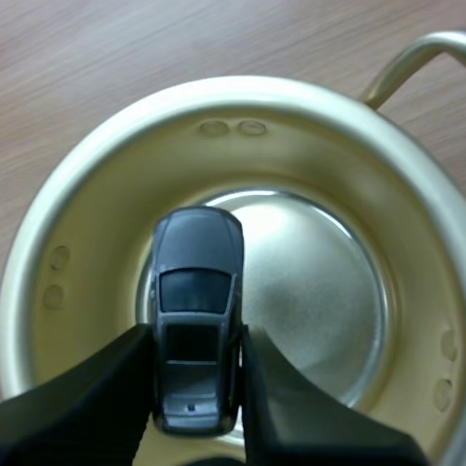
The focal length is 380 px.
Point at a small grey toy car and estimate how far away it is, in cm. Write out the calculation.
Location: (196, 281)
Edge pixels: (197, 207), (197, 435)
Size in pixels = 435 − 207 = 228 px
Physical size ≈ 6.3 cm
Distance = focal length × physical size ÷ size in pixels = 380 × 6.3 ÷ 228 = 10.5 cm
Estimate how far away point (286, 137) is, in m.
0.139
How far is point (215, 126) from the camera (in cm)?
13.9
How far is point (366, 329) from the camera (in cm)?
16.9
